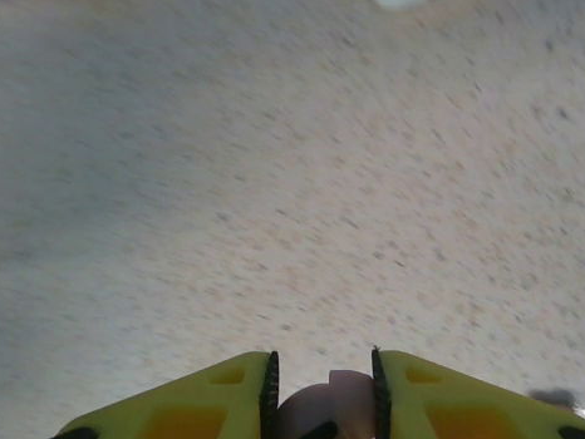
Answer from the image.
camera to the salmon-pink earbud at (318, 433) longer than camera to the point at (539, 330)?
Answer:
No
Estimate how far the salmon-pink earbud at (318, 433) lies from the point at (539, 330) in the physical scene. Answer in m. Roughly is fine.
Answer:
0.18 m
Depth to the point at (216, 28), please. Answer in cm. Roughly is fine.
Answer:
29 cm
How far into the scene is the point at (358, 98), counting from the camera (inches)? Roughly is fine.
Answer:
10 in
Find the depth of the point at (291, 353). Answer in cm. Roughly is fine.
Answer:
29 cm
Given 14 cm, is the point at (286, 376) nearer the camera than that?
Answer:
No
